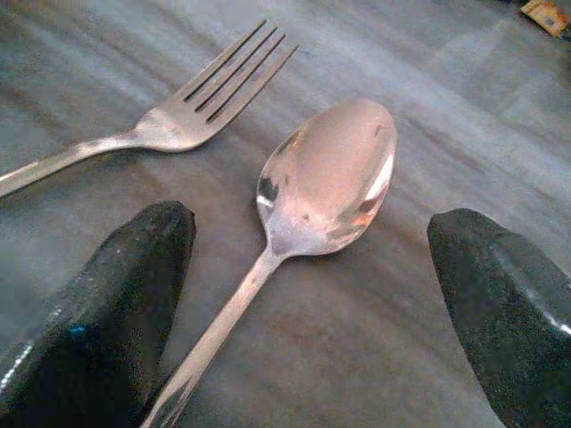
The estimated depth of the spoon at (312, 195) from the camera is 112 mm.
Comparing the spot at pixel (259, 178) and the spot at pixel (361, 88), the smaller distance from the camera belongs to the spot at pixel (259, 178).
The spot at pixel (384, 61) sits 219 mm from the camera.
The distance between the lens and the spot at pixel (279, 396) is 89 mm.
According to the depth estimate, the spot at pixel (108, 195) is 108 mm from the camera.
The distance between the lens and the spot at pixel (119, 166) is 115 mm.
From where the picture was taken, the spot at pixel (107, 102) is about 130 mm away.
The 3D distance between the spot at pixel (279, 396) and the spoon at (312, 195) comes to 57 mm.
